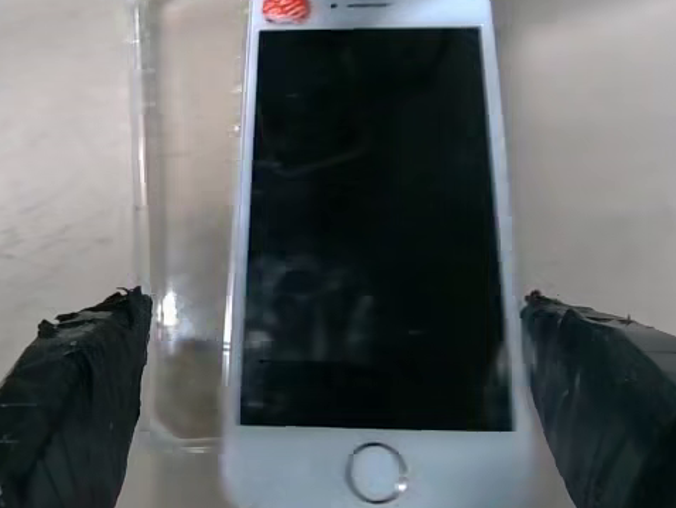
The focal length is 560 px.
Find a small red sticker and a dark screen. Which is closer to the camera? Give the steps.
Small red sticker: pixel (283, 6), depth ≈ 13.2 cm
Dark screen: pixel (371, 237), depth ≈ 10.9 cm
Compare the depths: 10.9 < 13.2
Closer: dark screen
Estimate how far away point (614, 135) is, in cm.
13.1
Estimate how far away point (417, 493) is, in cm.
9.7
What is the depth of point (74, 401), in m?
0.07
